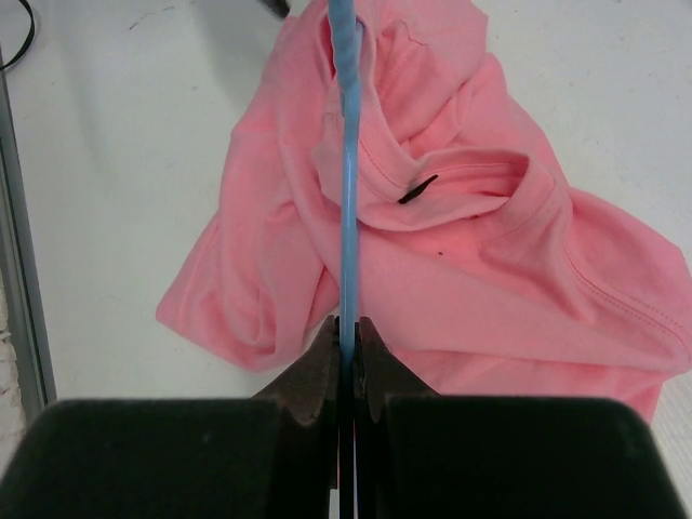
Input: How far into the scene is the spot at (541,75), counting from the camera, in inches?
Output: approx. 11.5 in
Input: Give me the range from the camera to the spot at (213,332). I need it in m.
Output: approx. 0.247 m
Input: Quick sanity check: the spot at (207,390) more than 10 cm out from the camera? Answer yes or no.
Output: yes
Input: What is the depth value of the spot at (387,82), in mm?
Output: approx. 230 mm
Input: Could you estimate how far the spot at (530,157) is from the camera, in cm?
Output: approx. 20.8 cm
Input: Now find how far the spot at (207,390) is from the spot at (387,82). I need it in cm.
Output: approx. 20.3 cm
